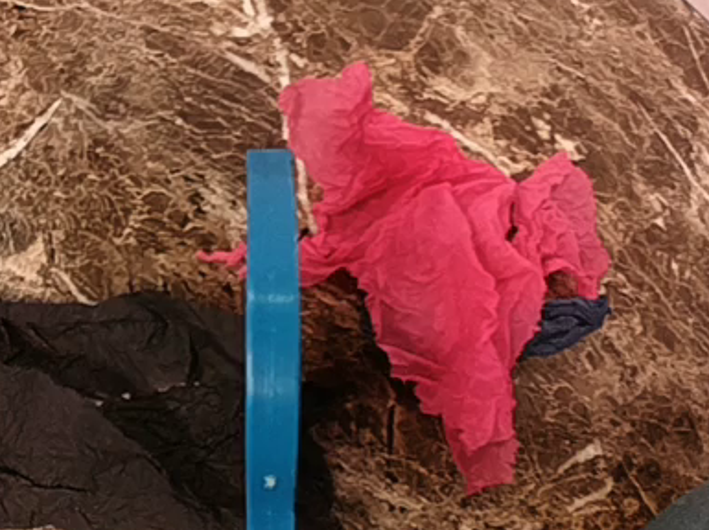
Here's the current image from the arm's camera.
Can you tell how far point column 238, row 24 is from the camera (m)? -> Roughly 0.234 meters from the viewpoint.
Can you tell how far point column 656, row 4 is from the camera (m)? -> Roughly 0.323 meters from the viewpoint.
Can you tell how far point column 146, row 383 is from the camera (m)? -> Roughly 0.186 meters from the viewpoint.
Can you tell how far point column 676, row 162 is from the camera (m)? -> Roughly 0.287 meters from the viewpoint.
